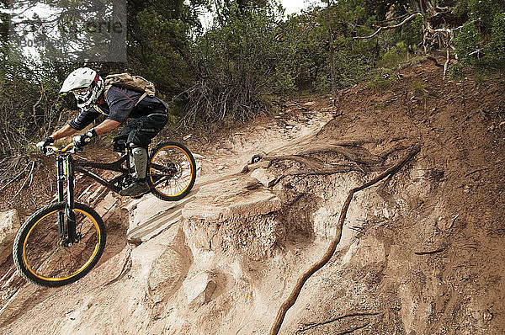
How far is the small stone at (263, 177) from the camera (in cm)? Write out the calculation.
Endpoints: (254, 170), (273, 182)
Real span ≈ 27.2 cm
Span in the image = √((273 − 254)² + (182 − 170)²) = 22 px
Focal length ≈ 310 px
Distance = focal length × real span ÷ span in the image = 310 × 27.2 ÷ 22 = 383.3 cm
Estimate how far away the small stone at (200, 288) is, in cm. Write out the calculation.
Endpoints: (200, 272), (200, 305)
Real span ≈ 29.7 cm
Span in the image = 305 − 272 = 33 px
Distance = focal length × real span ÷ span in the image = 310 × 29.7 ÷ 33 = 279.0 cm
